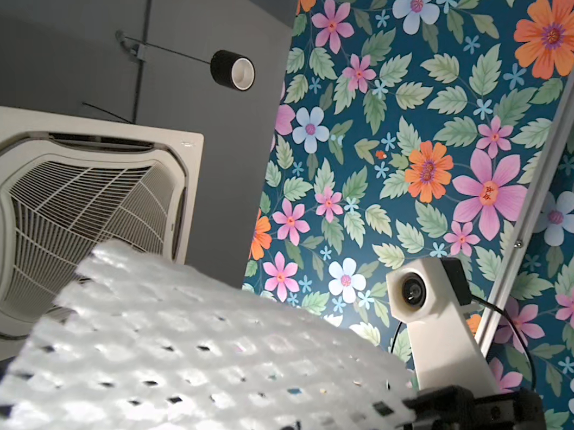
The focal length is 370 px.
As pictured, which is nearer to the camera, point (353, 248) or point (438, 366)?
point (438, 366)

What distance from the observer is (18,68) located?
1802 millimetres

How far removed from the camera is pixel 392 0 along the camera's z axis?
0.643 metres

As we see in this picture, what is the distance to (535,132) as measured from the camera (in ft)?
1.689

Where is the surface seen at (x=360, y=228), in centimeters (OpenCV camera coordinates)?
(15.0, 2.4, 71.8)

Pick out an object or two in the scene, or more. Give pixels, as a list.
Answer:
- ceiling air-conditioning cassette [74, 233]

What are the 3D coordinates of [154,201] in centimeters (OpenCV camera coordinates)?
(-54.4, -4.8, 186.4)

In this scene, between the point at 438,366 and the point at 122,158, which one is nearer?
the point at 438,366

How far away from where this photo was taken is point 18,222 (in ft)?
5.126

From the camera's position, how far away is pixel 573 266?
495 mm

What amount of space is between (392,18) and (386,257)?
1.347 feet

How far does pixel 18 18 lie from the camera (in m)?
1.765

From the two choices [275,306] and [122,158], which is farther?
[122,158]

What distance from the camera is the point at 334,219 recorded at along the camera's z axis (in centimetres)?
75.1

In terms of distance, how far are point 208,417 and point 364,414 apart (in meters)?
0.051

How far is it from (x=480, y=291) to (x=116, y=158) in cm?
151.3

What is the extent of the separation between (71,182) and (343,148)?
123.4 centimetres

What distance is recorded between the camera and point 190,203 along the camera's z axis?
201.0cm
